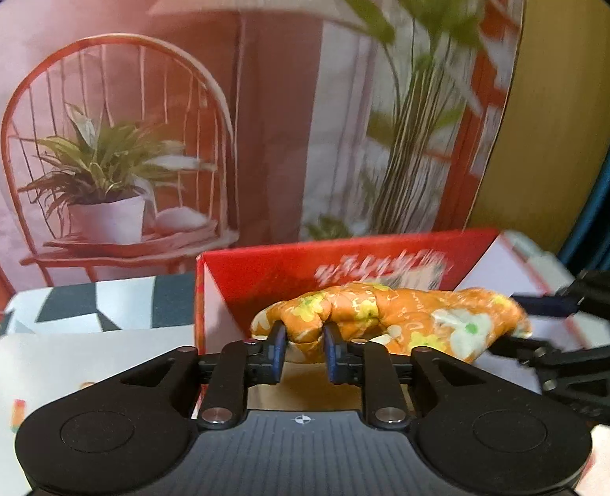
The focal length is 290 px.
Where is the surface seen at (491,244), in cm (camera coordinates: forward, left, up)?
(26.4, -19.4, 0.6)

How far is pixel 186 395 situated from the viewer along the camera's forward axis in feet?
0.241

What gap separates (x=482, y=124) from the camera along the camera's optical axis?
424 millimetres

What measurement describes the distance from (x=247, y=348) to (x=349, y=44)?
0.380m

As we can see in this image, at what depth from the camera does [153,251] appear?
17.35 inches

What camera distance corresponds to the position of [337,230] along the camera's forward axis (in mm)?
512

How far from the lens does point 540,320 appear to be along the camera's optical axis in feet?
0.644

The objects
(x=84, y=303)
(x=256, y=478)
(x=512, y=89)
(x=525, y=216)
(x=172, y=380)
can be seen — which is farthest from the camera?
(x=525, y=216)

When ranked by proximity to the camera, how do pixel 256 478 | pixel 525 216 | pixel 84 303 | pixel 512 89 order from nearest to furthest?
pixel 256 478 < pixel 84 303 < pixel 512 89 < pixel 525 216

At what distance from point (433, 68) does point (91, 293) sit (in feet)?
1.884

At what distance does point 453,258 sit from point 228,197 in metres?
0.314

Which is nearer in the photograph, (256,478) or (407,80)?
(256,478)

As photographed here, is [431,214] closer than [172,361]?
No

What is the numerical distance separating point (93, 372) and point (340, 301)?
0.867 ft

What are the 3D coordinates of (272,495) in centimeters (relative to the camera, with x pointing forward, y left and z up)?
(3.7, 0.5, -4.2)

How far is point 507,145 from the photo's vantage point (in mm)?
451

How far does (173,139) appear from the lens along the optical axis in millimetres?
344

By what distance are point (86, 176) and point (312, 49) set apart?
354mm

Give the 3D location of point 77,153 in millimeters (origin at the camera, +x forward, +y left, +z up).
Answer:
(305, 315, 137)

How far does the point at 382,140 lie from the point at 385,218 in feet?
0.493

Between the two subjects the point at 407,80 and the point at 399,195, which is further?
the point at 399,195

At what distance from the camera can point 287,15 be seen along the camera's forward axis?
27.6cm

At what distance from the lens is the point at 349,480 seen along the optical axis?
0.132ft
